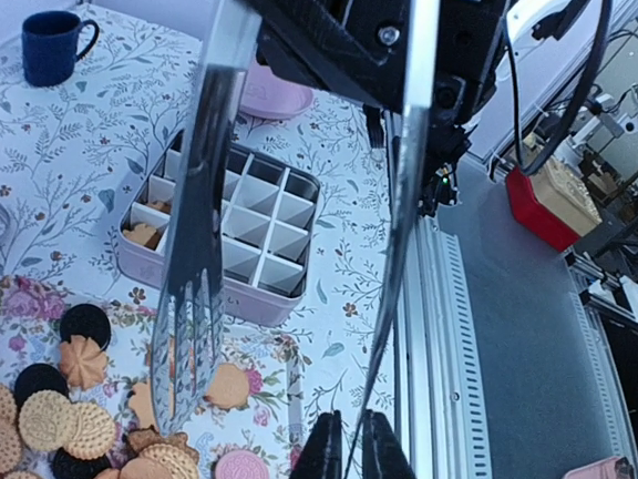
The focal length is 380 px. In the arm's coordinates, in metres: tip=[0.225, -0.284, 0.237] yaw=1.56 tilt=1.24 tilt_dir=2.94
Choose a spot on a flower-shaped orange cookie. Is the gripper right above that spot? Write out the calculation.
Flower-shaped orange cookie: at (82, 365)
Where the gripper would land: (219, 477)
Gap right in the image ≈ -0.124 m
Gap up in the image ≈ 0.056 m
Image right, in the arm's axes = (cos(yaw), sin(yaw)) = (cos(1.56), sin(1.56)) = (0.011, 1.000)
Image up, in the arm's axes = (-sin(yaw), cos(yaw)) = (-1.000, 0.011)
Move = gap right · image right + gap up · image up = -0.124 · (0.011, 1.000) + 0.056 · (-1.000, 0.011) = (-0.057, -0.123) m
Goal = tip + move = (0.225, -0.284) + (-0.057, -0.123) = (0.168, -0.407) m
Length of the move = √((-0.057)² + (-0.123)²) = 0.136 m
Lined up (within 0.02 m)? 0.136 ≥ 0.02, so no
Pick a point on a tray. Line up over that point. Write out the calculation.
Tray: at (269, 204)
Where the gripper would land: (219, 477)
Gap right in the image ≈ -0.001 m
Gap up in the image ≈ 0.271 m
Image right, in the arm's axes = (cos(yaw), sin(yaw)) = (cos(1.56), sin(1.56)) = (0.011, 1.000)
Image up, in the arm's axes = (-sin(yaw), cos(yaw)) = (-1.000, 0.011)
Move = gap right · image right + gap up · image up = -0.001 · (0.011, 1.000) + 0.271 · (-1.000, 0.011) = (-0.271, 0.002) m
Goal = tip + move = (0.225, -0.284) + (-0.271, 0.002) = (-0.046, -0.282) m
Length of the move = √((-0.271)² + 0.002²) = 0.271 m
Lined up already (within 0.02 m)? 0.271 ≥ 0.02, so no
